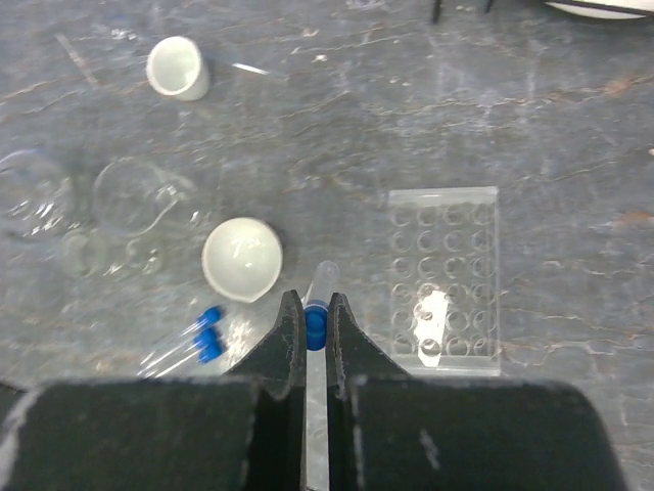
Query: Give me the direct distance from the small white cup near [179, 69] to the white round dish near [242, 259]. Roughly is fine. Say it as you would aloud.
Result: sixteen centimetres
Query: How wide does the small white cup measure? Roughly is fine. Say it as you would aloud.
Result: five centimetres
Query: How far off is the white round dish from whoever took this picture? Roughly is fine. Say it as you would aloud.
Result: thirty-three centimetres
